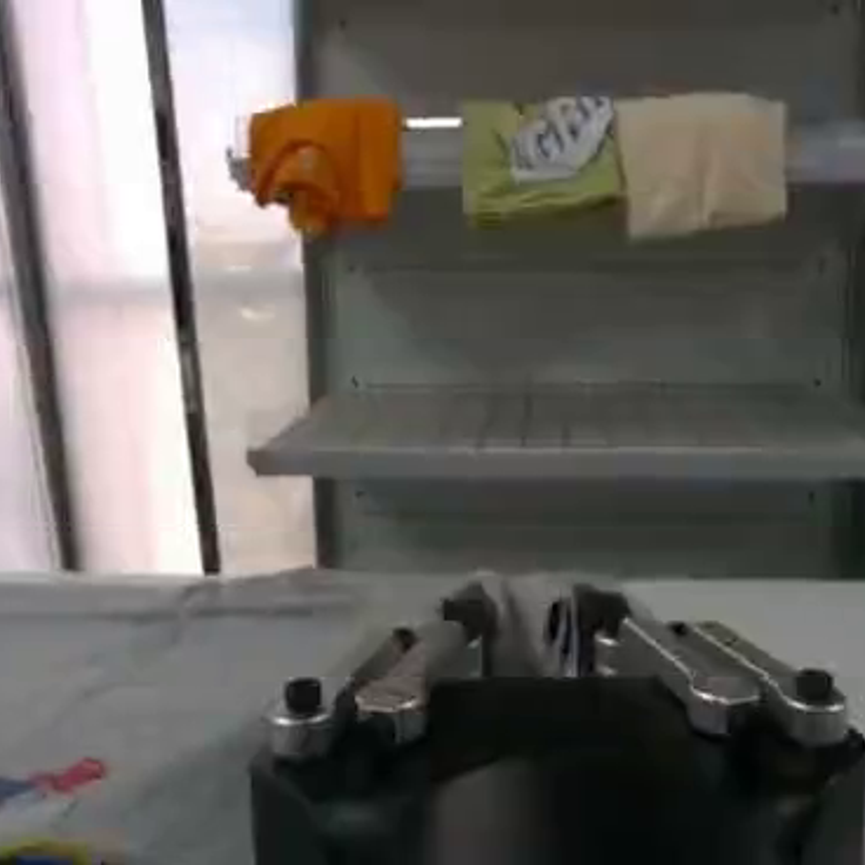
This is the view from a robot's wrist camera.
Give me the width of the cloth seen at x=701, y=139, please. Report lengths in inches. Maybe 7.3 in.
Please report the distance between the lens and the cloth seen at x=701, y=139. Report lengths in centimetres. I'd estimate 90.4 cm.
